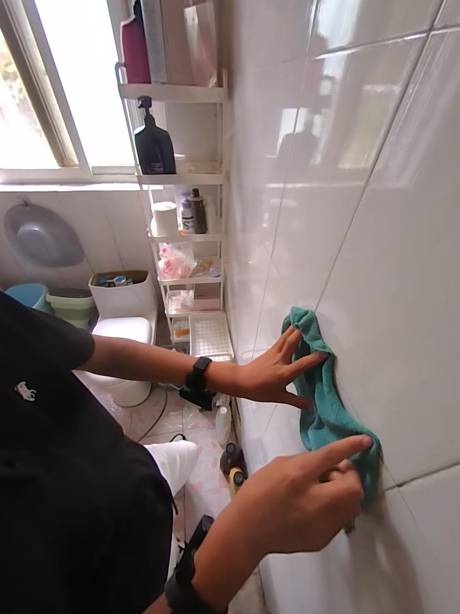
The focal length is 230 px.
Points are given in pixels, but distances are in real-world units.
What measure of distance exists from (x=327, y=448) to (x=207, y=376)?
0.207m

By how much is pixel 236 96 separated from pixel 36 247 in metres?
1.276

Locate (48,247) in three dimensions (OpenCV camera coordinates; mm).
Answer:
(-1025, -336, 1303)

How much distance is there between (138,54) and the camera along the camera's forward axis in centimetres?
67.6

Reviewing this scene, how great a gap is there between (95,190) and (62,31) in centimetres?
68.9

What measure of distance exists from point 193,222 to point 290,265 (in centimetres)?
52.8

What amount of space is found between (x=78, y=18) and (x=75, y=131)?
42.7 centimetres

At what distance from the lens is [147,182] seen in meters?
0.827

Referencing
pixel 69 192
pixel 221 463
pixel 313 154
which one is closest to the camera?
pixel 313 154

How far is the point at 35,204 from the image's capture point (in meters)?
1.217

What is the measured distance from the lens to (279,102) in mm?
738

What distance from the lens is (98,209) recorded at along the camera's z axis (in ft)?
4.275

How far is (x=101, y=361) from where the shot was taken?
1.233 feet

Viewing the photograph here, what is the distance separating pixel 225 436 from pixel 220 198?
1.220 m

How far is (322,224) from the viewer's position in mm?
1022

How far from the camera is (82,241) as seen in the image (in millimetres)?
1399

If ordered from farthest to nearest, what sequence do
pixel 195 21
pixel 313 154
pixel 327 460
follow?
pixel 313 154 > pixel 195 21 > pixel 327 460

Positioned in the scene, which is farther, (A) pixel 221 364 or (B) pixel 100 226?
(B) pixel 100 226

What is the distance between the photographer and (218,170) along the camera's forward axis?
95.3 cm

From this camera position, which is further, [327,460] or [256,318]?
[256,318]

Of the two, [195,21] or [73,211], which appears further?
[73,211]

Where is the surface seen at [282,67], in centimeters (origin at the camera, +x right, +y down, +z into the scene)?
(15.0, -68.0, 65.3)

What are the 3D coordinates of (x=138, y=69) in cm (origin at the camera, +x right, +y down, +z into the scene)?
(-27.7, -72.1, 69.9)
